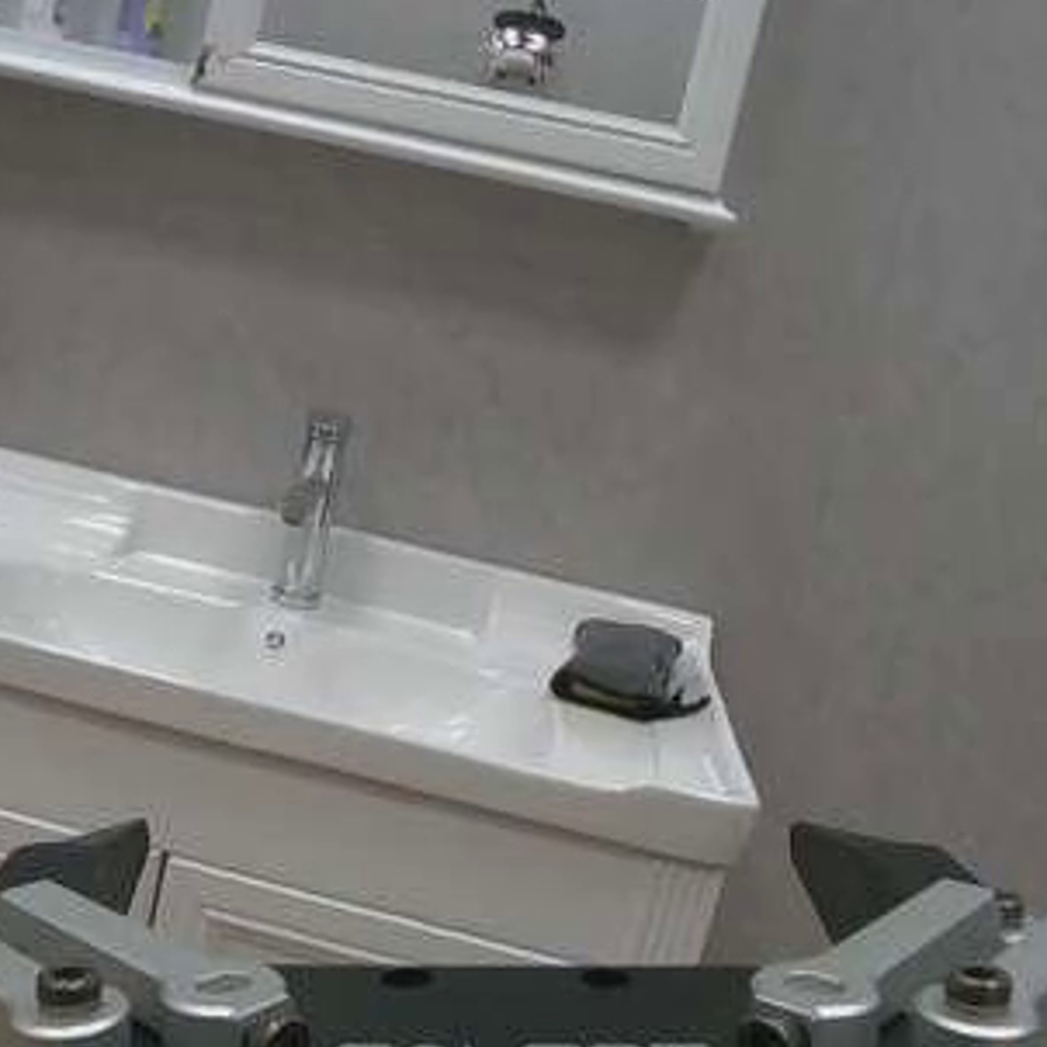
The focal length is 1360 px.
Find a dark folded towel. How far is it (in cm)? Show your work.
Location: (629, 663)
Opposite edges: (570, 657), (709, 685)
Apparent size = sqrt((709 - 570)**2 + (685 - 657)**2) = 142 px
True size ~ 12.6 cm
Depth = focal length * true size / apparent size = 1360 * 12.6 / 142 = 120.7 cm
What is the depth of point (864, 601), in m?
1.338
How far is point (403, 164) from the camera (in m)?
1.321
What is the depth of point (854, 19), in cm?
125.0
